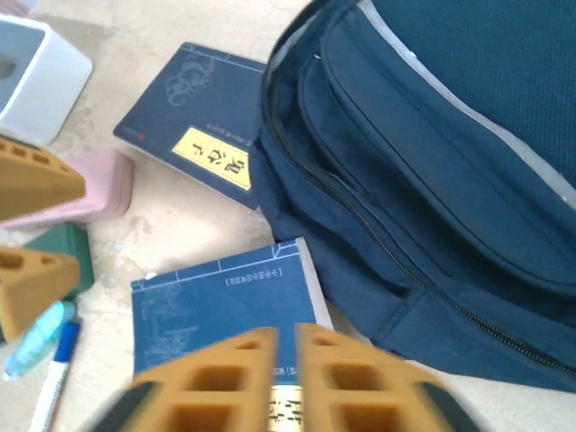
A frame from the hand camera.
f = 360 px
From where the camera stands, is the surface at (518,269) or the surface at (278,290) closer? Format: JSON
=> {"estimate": "surface at (518,269)"}
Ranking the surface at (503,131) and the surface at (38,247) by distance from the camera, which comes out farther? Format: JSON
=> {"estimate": "surface at (38,247)"}
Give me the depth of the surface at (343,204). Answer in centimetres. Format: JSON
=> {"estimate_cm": 20.4}
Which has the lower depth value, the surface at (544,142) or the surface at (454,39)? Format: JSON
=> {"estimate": "surface at (544,142)"}
